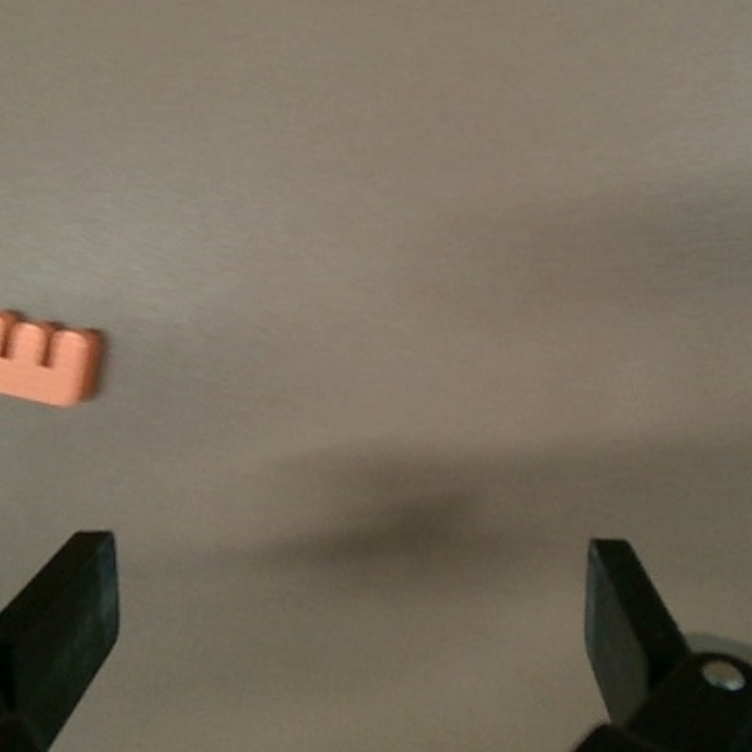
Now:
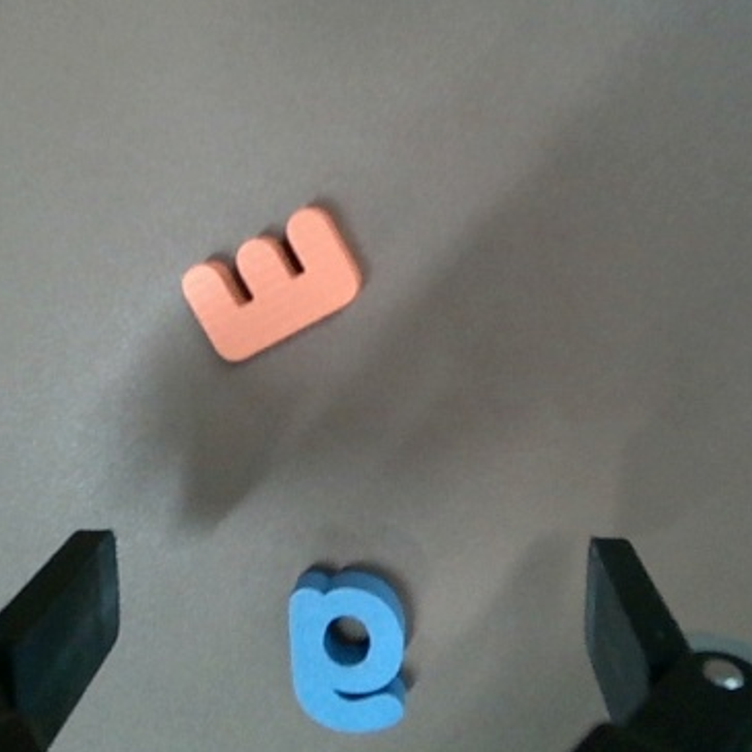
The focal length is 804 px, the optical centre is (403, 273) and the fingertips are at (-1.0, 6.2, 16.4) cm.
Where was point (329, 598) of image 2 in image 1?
out of view
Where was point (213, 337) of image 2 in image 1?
out of view
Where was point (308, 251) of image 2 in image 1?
[62, 358]
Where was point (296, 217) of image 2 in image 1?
[70, 333]
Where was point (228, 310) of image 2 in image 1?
out of view
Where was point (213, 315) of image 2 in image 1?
out of view
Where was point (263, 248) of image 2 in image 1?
[34, 334]
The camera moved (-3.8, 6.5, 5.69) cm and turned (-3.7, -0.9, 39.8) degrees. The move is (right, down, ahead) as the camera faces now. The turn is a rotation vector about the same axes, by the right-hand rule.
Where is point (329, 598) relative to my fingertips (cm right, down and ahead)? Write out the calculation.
Match in image 1: out of view, so can't triangulate
Depth by eye ≈ 16.5 cm
Right of the camera = (x − centre x) × depth / focal length = (329 − 403) × 16.5 / 804 = -1.5 cm
Down from the camera = (y − centre y) × depth / focal length = (598 − 273) × 16.5 / 804 = 6.7 cm
Offset = (right, down, depth) − fingertips = (-1.5, 6.7, 16.5) − (-1.0, 6.2, 16.4) = (-0.5, 0.5, 0.1) cm
Would closing now pinch that exact spot? yes
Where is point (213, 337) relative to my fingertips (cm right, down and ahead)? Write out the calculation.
Match in image 1: out of view, so can't triangulate
Depth by eye ≈ 15.8 cm
Right of the camera = (x − centre x) × depth / focal length = (213 − 403) × 15.8 / 804 = -3.7 cm
Down from the camera = (y − centre y) × depth / focal length = (337 − 273) × 15.8 / 804 = 1.3 cm
Offset = (right, down, depth) − fingertips = (-3.7, 1.3, 15.8) − (-1.0, 6.2, 16.4) = (-2.7, -4.9, -0.6) cm
Would closing now pinch that exact spot? no
